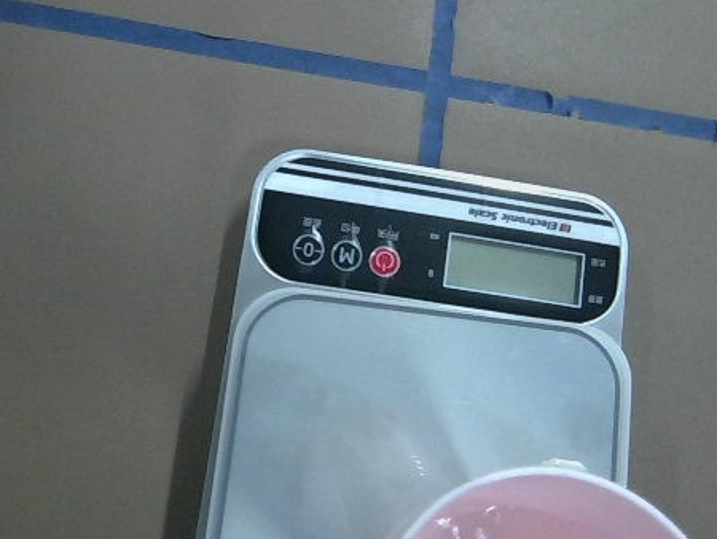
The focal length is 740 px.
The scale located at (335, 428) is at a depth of 0.258 m.
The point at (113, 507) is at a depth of 0.275 m.
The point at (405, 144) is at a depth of 0.311 m.
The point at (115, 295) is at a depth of 0.285 m.
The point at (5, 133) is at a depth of 0.285 m.
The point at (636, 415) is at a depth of 0.313 m.
